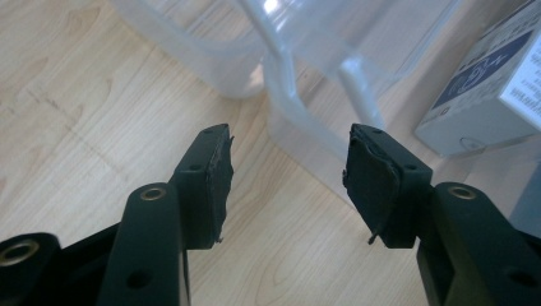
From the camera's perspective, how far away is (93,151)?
23.6 centimetres

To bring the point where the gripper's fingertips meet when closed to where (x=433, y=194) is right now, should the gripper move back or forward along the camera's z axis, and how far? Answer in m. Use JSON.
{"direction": "back", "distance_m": 0.033}

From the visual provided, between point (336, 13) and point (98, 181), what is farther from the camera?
point (336, 13)

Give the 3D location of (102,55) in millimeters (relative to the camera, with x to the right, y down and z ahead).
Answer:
(-156, -91, 255)

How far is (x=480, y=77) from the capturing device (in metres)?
0.208

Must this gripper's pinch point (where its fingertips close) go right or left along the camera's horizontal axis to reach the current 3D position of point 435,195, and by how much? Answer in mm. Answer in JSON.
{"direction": "right", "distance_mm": 39}

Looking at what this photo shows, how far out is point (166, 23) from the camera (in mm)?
265

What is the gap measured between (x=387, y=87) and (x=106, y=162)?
263 mm

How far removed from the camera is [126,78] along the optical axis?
25.2 cm

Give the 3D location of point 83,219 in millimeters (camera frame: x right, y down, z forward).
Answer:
(-152, 54, 223)

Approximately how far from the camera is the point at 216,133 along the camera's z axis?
10.7 centimetres

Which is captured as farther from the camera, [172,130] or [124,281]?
[172,130]

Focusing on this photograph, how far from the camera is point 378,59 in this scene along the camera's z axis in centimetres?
27.0

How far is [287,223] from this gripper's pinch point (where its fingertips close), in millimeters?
140

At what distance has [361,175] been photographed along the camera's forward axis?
101mm

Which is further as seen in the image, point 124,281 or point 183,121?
point 183,121

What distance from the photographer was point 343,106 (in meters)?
0.257

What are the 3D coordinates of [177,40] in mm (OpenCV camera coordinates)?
(-88, -108, 263)

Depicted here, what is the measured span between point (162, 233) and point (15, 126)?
26.5 centimetres

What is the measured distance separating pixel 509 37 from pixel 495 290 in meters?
0.245

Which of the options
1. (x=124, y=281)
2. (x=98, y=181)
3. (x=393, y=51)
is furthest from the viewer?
(x=393, y=51)

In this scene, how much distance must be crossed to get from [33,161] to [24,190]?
0.025 metres

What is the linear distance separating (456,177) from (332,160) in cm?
11.4

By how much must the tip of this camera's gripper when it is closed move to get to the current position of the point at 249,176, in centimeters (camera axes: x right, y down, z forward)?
(-2.3, 2.5, 13.1)

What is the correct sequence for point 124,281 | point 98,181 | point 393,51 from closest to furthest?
point 124,281, point 98,181, point 393,51

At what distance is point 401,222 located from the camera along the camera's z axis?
0.083 m

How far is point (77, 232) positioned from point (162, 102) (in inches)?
5.01
